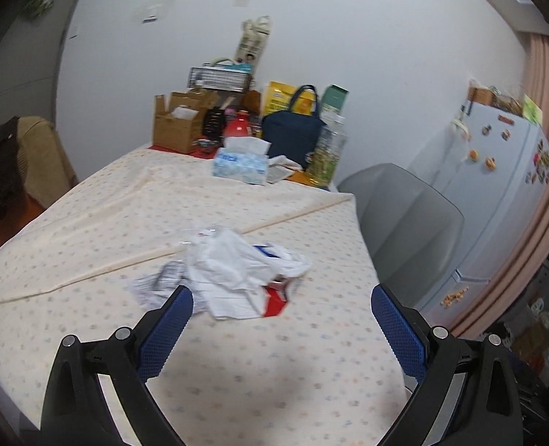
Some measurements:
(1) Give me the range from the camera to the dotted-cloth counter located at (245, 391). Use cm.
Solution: 18.1 cm from the camera.
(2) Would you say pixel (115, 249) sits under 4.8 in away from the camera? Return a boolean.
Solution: false
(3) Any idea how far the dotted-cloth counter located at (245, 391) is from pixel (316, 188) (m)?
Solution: About 0.557 m apart.
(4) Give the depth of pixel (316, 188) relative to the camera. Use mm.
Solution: The depth is 640 mm.
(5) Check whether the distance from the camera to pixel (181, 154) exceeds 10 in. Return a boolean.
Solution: true
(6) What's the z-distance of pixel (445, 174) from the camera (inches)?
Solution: The camera is 37.2 in from pixel (445, 174).
